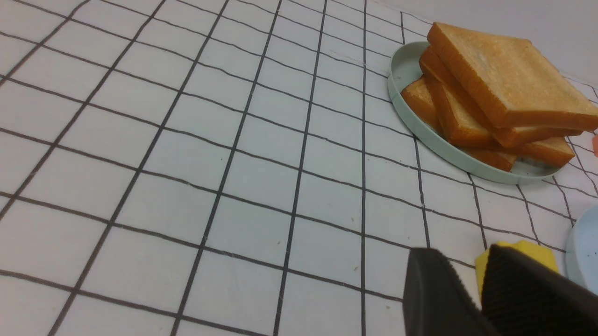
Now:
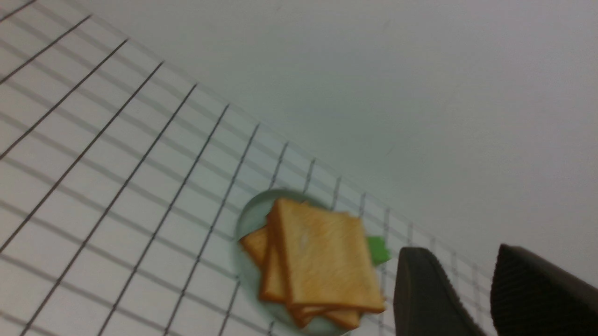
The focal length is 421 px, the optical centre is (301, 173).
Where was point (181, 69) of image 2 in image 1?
out of view
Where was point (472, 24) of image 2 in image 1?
out of view
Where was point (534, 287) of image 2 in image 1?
on the gripper
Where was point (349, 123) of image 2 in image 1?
out of view
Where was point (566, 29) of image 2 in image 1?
out of view
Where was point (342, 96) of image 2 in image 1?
out of view
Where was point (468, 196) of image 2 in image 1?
out of view
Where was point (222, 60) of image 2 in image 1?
out of view
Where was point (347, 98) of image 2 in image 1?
out of view
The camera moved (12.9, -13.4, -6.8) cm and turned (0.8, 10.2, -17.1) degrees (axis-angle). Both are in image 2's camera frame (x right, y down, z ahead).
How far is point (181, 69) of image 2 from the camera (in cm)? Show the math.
In image 1: out of view, so can't triangulate
Estimated depth ≈ 56.9 cm
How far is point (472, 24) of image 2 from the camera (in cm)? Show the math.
In image 1: out of view, so can't triangulate
Estimated depth ≈ 46.2 cm
